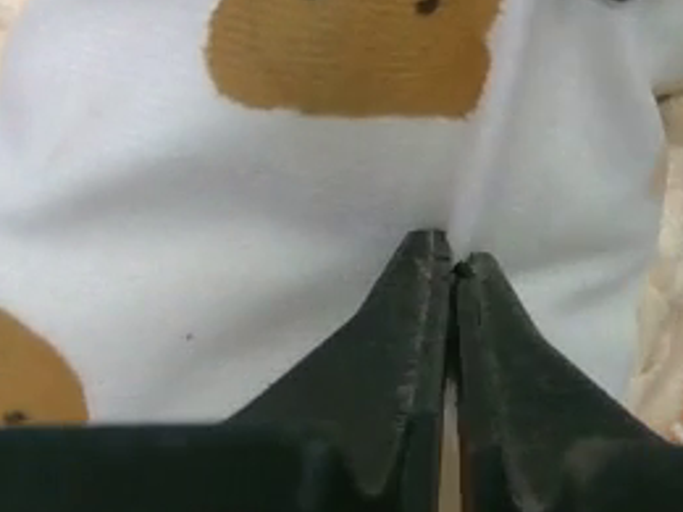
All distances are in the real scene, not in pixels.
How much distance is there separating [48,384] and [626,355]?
0.084 m

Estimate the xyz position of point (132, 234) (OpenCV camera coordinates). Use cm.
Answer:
(-2.7, -0.3, 13.8)

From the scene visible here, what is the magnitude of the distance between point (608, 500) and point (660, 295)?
0.147 m

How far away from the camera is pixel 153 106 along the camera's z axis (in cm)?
13.2

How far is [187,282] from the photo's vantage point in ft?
0.458

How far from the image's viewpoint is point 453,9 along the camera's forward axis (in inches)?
4.82

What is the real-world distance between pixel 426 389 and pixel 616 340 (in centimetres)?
7.2

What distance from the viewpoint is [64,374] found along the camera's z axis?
14.3cm

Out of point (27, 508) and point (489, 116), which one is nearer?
point (27, 508)

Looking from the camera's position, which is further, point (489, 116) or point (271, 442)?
point (489, 116)

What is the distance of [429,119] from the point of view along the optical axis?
12.9 cm

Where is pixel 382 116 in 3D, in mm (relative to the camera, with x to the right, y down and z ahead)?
(5, -18, 129)

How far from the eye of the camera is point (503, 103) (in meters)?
0.128

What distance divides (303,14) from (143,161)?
28mm

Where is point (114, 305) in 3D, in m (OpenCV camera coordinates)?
(-0.029, 0.006, 0.141)

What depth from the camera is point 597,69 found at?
0.443 feet

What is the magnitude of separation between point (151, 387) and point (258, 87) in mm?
44

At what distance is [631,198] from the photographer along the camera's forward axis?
0.482 ft

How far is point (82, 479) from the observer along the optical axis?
36 mm

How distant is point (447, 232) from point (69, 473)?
0.347 feet
